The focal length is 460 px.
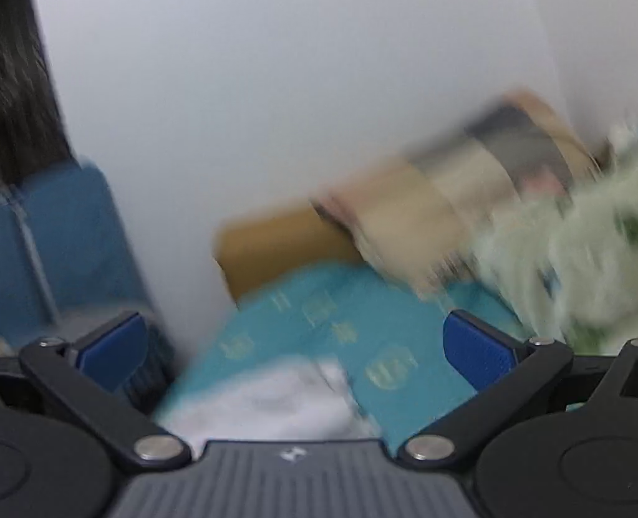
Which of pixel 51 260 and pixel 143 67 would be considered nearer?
pixel 143 67

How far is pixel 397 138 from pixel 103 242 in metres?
0.964

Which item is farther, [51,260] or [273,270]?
[51,260]

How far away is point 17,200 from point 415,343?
4.856 ft

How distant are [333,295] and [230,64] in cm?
72.6

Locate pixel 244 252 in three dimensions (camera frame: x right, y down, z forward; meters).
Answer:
(-0.203, -0.016, 1.256)

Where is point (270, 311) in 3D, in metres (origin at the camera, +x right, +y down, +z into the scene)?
(-0.112, 0.122, 1.073)

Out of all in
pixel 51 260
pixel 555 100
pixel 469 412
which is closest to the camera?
pixel 469 412

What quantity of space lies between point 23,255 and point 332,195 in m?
1.141

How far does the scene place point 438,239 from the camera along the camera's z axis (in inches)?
38.57

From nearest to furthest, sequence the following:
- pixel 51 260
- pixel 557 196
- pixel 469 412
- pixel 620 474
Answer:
1. pixel 620 474
2. pixel 469 412
3. pixel 557 196
4. pixel 51 260

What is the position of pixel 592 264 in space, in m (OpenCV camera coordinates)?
(0.326, 0.015, 0.487)

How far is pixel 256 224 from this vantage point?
1.301m

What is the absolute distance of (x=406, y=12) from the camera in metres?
1.163

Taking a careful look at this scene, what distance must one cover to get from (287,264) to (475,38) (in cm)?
83.1

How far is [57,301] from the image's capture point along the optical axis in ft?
4.698

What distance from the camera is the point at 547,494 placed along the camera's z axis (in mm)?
48

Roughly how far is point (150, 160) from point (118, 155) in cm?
12.1

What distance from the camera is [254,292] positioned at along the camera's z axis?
4.132 ft

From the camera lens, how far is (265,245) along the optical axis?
4.075 feet

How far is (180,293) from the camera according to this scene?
145.7 centimetres

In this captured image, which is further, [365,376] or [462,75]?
[462,75]

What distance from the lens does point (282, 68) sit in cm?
123.6
